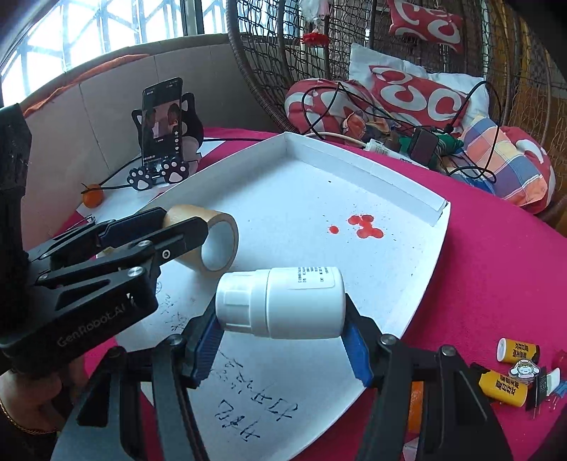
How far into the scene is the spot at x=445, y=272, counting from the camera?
6.9 inches
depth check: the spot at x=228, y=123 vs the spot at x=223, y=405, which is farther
the spot at x=228, y=123
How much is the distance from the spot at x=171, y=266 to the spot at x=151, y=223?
2.6 inches
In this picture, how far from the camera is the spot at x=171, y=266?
7.8 inches
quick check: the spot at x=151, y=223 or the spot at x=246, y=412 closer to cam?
the spot at x=246, y=412
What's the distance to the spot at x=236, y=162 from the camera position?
10.6 inches
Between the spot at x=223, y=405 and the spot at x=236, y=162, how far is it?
10.5 inches
